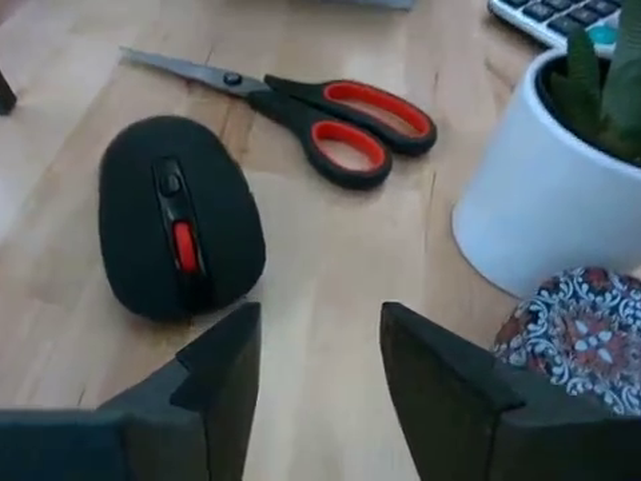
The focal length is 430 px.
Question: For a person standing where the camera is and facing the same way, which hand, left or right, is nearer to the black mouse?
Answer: Left

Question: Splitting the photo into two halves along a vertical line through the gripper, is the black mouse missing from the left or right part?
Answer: Right

